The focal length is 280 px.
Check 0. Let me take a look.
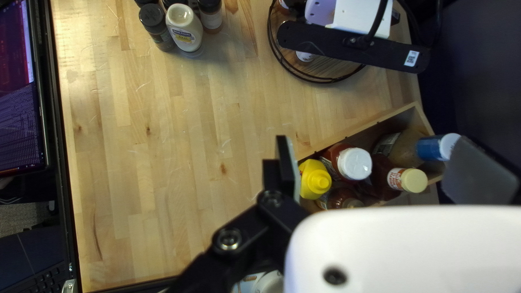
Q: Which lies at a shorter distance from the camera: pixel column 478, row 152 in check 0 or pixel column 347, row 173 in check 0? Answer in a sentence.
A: I'd say pixel column 478, row 152 in check 0.
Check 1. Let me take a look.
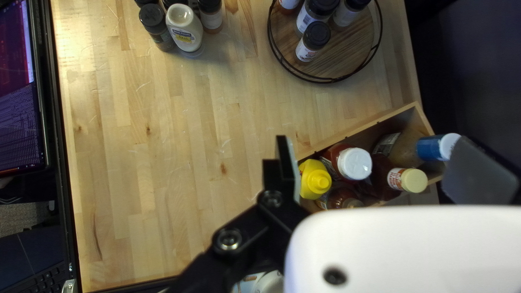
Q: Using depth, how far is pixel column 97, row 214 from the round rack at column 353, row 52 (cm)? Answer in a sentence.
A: My estimate is 62.3 cm.
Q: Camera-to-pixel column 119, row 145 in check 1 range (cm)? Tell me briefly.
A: Maybe 58.0 cm.
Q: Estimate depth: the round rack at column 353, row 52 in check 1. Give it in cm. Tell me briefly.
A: Looks like 60.7 cm.
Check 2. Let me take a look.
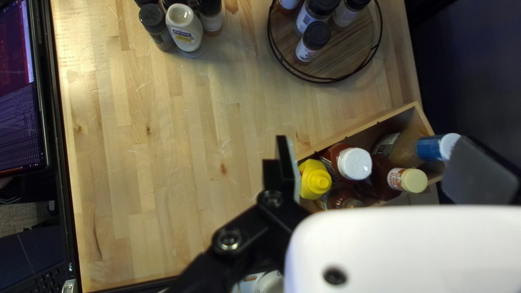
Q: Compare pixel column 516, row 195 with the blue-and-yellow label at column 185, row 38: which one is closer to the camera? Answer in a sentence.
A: Pixel column 516, row 195 is closer.
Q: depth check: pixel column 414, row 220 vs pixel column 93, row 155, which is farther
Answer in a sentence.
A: Pixel column 93, row 155 is farther.
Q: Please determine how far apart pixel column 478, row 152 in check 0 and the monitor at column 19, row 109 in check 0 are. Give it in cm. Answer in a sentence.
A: I'd say 74.0 cm.
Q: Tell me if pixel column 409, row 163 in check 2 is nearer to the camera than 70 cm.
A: Yes
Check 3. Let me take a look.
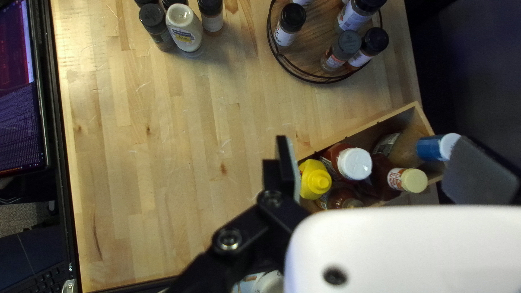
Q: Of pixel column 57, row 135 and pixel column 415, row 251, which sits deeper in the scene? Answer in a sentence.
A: The farther one is pixel column 57, row 135.
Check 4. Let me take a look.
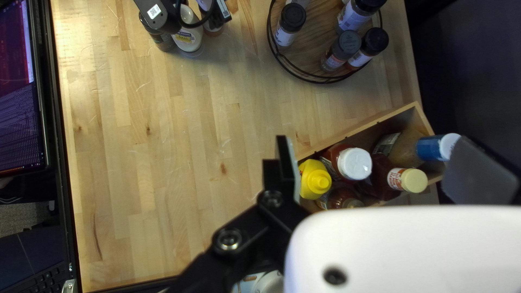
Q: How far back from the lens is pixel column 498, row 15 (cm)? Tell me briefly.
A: Approximately 61.9 cm.
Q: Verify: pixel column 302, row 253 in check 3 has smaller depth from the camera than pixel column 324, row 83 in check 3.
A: Yes
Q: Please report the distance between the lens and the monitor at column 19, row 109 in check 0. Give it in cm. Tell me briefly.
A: Close to 58.1 cm.
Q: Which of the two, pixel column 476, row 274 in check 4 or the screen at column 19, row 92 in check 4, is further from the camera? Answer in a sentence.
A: The screen at column 19, row 92 in check 4, it's more distant.
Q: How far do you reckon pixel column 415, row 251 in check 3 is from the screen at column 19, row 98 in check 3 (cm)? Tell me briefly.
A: Around 73.6 cm, point to point.
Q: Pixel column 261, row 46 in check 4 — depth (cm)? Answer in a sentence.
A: Pixel column 261, row 46 in check 4 sits about 61.8 cm away.
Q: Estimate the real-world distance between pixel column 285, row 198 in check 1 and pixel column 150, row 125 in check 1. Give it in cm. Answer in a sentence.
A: It's about 52.8 cm.
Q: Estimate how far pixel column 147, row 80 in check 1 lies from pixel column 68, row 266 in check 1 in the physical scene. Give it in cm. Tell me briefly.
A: approx 40.1 cm
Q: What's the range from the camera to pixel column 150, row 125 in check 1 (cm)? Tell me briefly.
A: Estimated at 58.8 cm.
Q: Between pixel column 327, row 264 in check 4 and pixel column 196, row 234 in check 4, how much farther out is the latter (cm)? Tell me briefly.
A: 50.8 cm more distance.
